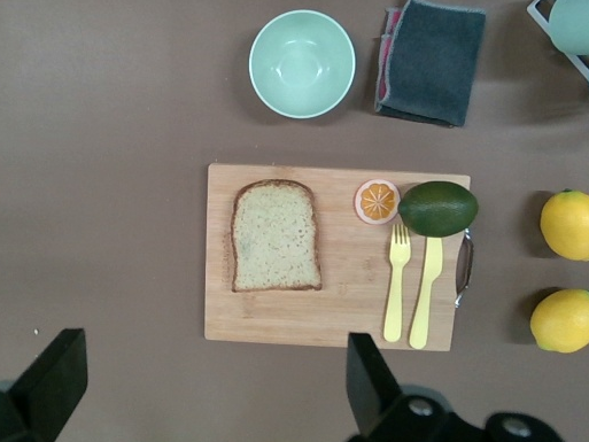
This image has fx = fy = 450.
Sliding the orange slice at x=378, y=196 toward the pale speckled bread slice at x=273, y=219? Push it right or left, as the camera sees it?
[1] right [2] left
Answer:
2
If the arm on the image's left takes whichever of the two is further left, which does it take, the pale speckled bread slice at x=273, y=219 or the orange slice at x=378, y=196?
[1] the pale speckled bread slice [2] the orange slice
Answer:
1
